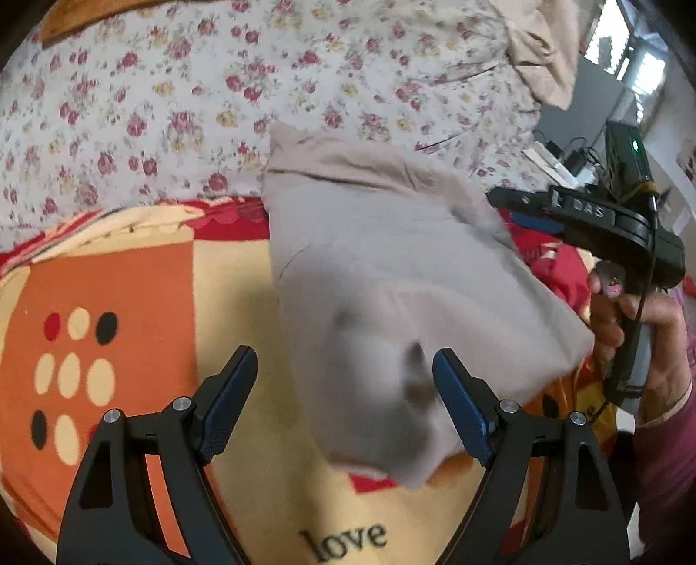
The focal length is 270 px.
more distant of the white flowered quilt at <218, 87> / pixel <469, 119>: pixel <469, 119>
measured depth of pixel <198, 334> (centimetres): 18.3
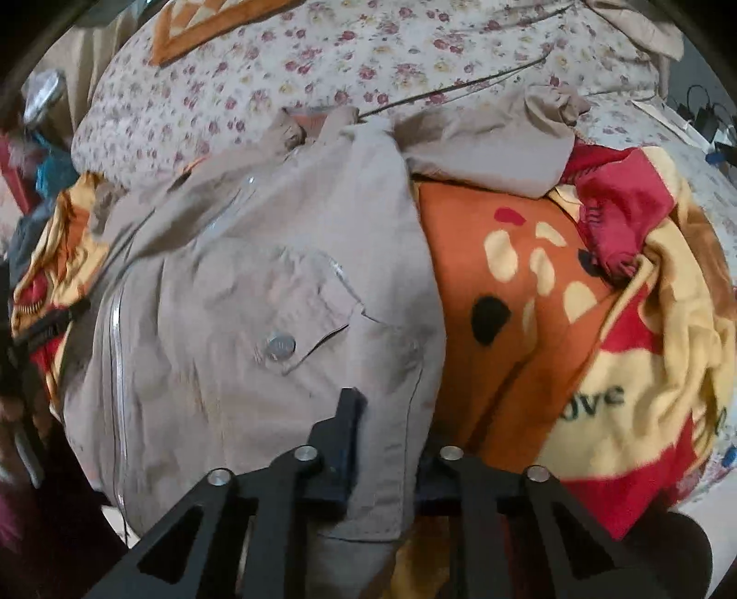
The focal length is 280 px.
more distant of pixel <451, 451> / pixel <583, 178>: pixel <583, 178>
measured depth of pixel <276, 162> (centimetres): 32.2
